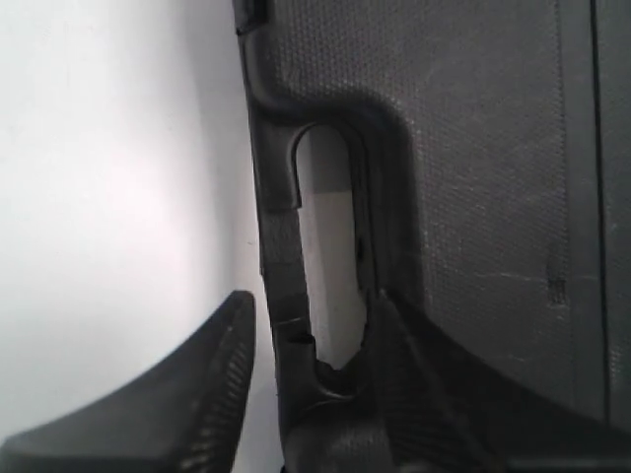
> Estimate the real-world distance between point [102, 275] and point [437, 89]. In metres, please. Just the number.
0.149
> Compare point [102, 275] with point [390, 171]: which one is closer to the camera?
point [390, 171]
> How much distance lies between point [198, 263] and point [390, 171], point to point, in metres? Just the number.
0.094
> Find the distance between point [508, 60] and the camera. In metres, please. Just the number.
0.158
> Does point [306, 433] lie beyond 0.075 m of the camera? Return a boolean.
True
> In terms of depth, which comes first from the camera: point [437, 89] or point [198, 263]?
point [437, 89]
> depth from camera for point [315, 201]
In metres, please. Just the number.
0.208
